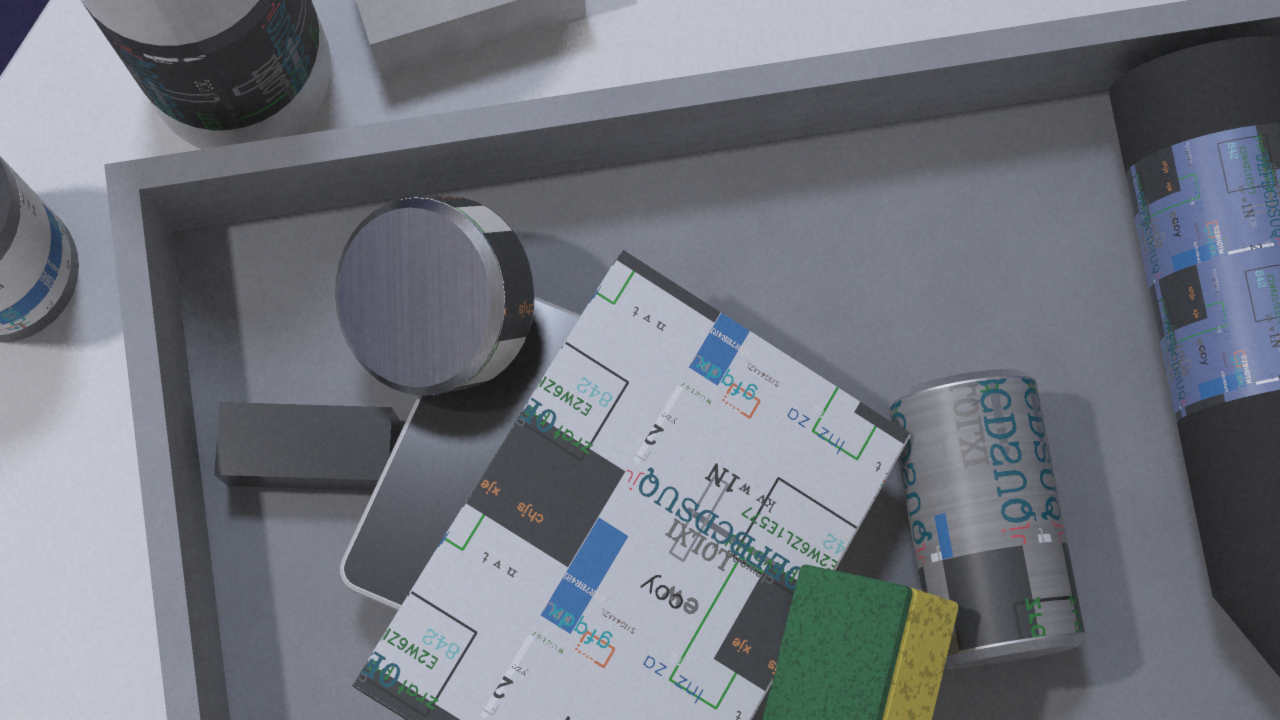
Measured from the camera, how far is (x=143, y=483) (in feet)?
3.280

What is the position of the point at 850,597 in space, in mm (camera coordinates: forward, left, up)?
(968, -87, -98)

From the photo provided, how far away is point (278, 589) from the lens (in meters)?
1.062

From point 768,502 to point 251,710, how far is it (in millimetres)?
254

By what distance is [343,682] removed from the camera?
1053mm

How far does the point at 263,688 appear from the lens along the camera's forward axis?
3.455ft

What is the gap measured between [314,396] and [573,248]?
13.8 cm

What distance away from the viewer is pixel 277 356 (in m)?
1.084

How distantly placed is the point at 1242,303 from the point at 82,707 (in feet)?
1.775

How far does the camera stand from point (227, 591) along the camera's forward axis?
106.2 centimetres

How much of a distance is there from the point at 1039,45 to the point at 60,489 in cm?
48.6

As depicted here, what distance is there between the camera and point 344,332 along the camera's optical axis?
1.022 meters

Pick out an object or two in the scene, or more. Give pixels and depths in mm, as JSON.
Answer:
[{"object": "can", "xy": [988, 515], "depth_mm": 1000}]

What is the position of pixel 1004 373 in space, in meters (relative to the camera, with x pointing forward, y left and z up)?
(1.018, -0.158, -0.006)

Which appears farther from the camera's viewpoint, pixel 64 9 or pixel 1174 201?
pixel 64 9

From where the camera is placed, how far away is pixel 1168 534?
1064 millimetres

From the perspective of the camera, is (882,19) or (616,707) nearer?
(616,707)
